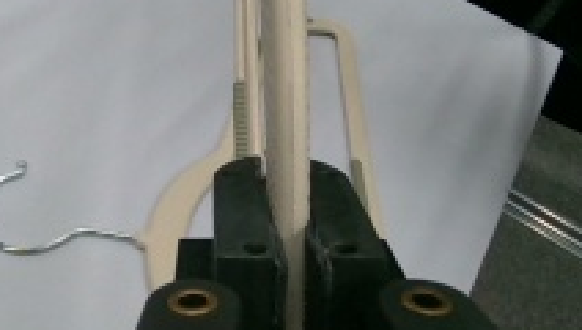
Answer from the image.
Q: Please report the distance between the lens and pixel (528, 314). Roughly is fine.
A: Roughly 121 cm
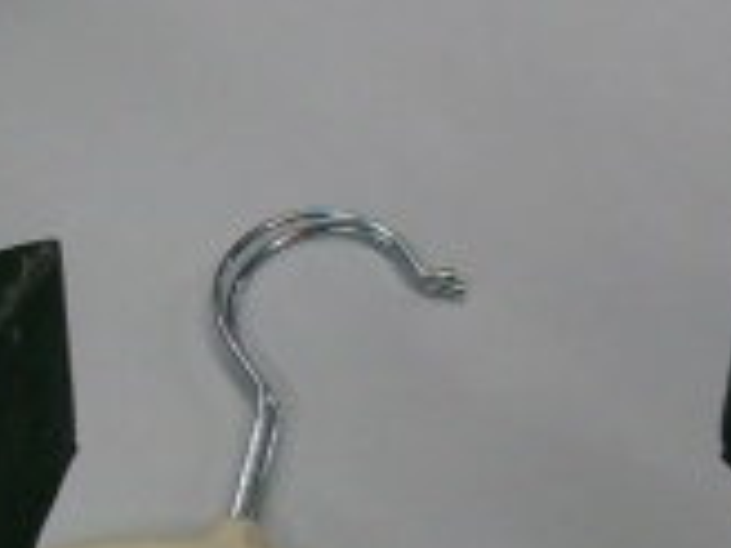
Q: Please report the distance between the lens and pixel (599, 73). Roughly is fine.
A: Roughly 26 cm
